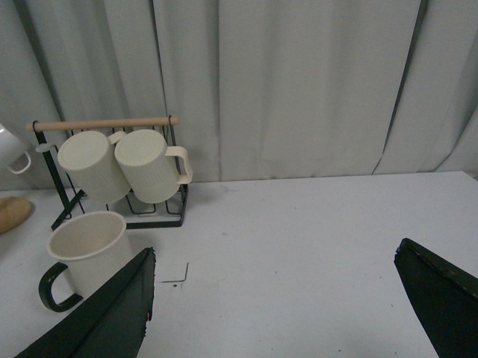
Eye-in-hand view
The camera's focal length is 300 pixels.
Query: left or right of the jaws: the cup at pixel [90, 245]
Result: left
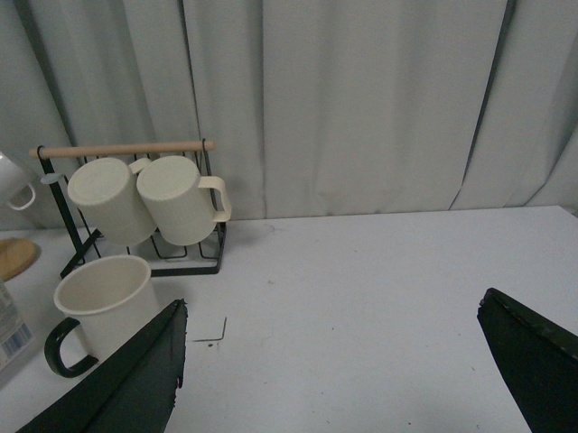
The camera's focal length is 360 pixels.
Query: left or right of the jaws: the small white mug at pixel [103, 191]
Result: left
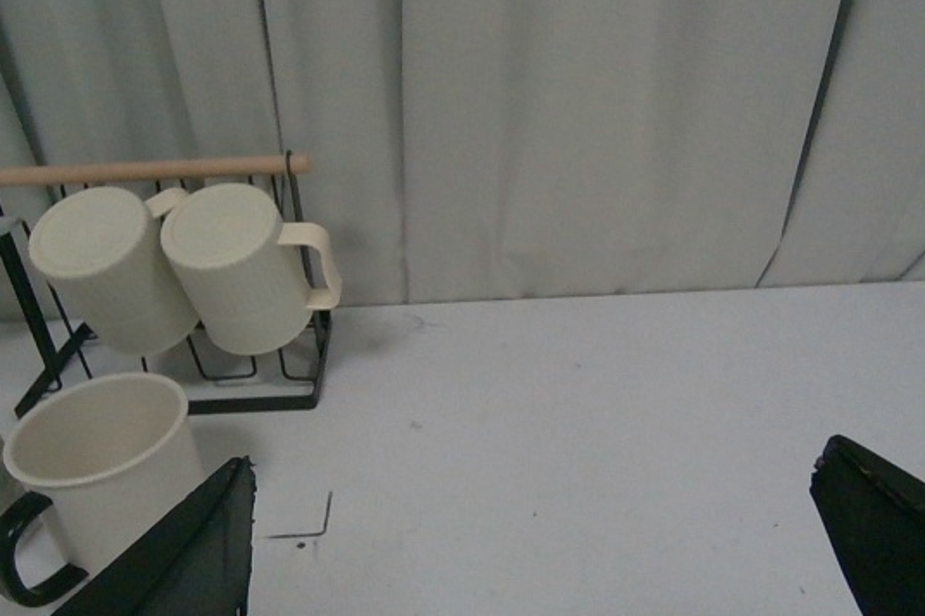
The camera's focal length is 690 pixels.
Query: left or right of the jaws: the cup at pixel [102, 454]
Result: left
